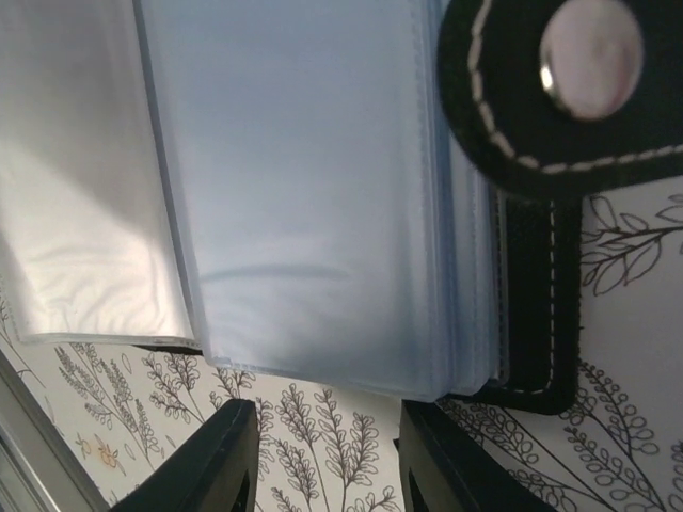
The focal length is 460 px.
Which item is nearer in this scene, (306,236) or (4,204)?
(306,236)

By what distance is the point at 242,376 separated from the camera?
120mm

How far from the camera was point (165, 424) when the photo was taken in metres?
0.144

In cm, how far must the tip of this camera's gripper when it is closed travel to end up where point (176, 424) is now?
7.0

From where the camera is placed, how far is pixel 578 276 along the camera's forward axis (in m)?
0.073

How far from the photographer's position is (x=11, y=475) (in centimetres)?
21.4

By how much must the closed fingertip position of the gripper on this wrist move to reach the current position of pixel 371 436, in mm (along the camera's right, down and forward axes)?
(8, 6, 9)

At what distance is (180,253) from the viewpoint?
0.340 feet

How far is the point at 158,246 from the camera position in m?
0.108

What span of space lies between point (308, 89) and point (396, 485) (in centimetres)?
8.6

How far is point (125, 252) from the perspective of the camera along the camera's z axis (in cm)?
11.2

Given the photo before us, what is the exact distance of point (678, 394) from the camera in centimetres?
7.2

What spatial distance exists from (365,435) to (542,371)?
0.146 ft

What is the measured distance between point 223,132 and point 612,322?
7.5 centimetres

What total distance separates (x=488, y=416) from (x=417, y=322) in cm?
2.7

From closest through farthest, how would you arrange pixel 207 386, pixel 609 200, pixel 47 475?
1. pixel 609 200
2. pixel 207 386
3. pixel 47 475

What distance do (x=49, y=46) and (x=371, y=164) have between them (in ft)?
0.285

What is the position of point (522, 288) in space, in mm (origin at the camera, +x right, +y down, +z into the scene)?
(29, 5, 75)

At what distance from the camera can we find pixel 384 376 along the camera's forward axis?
0.082 meters

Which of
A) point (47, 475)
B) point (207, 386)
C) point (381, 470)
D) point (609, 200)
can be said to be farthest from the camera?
point (47, 475)

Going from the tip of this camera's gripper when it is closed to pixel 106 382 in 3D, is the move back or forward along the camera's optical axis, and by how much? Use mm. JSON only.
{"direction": "forward", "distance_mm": 61}

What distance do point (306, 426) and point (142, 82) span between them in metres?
0.088

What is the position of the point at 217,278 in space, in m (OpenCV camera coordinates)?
(-0.026, 0.005, 0.095)

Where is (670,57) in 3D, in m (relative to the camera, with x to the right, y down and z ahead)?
(0.029, -0.017, 0.041)

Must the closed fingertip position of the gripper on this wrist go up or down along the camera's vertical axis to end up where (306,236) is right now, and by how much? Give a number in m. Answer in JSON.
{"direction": "up", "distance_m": 0.038}

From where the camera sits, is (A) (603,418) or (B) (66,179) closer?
(A) (603,418)

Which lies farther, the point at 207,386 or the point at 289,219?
the point at 207,386
